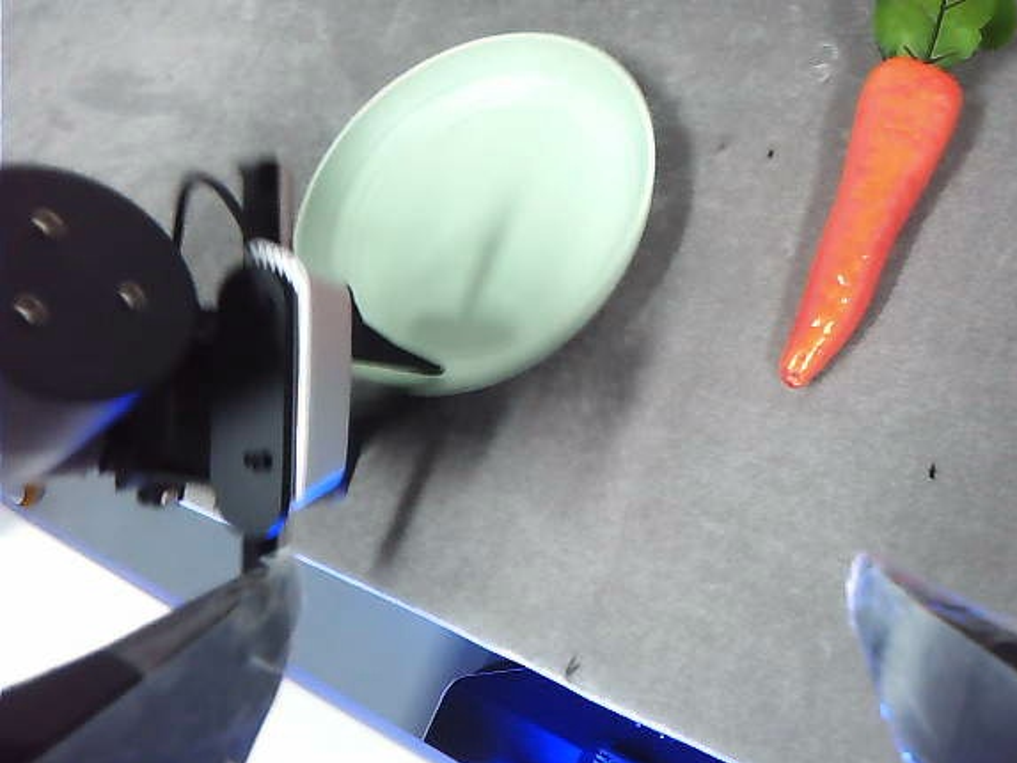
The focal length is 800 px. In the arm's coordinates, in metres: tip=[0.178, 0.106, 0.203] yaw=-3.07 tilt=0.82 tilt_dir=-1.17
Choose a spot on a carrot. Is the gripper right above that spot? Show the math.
Carrot: pixel (870, 213)
Going straight down, the gripper lands at: (743, 679)
Error right in the image: about 0.065 m
Error up in the image: about 0.172 m
Image right, in the arm's axes = (cos(yaw), sin(yaw)) = (cos(-3.07), sin(-3.07)) = (-0.997, -0.072)
Image up, in the arm's axes = (-sin(yaw), cos(yaw)) = (0.072, -0.997)
Move = error right * image right + error up * image up = 0.065 * (-0.997, -0.072) + 0.172 * (0.072, -0.997) = (-0.052, -0.176) m
Target = tip + move = (0.178, 0.106) + (-0.052, -0.176) = (0.126, -0.070) m
Distance to move = sqrt((-0.052)^2 + (-0.176)^2) = 0.184 m
Lined up (within 0.02 m)? 0.184 >= 0.02, so no
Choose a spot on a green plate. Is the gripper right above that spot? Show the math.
Green plate: pixel (497, 178)
Going straight down, the gripper lands at: (743, 679)
Error right in the image: about -0.112 m
Error up in the image: about 0.256 m
Image right, in the arm's axes = (cos(yaw), sin(yaw)) = (cos(-3.07), sin(-3.07)) = (-0.997, -0.072)
Image up, in the arm's axes = (-sin(yaw), cos(yaw)) = (0.072, -0.997)
Move = error right * image right + error up * image up = -0.112 * (-0.997, -0.072) + 0.256 * (0.072, -0.997) = (0.130, -0.247) m
Target = tip + move = (0.178, 0.106) + (0.130, -0.247) = (0.308, -0.141) m
Distance to move = sqrt(0.130^2 + (-0.247)^2) = 0.279 m
Lined up (within 0.02 m)? 0.279 >= 0.02, so no
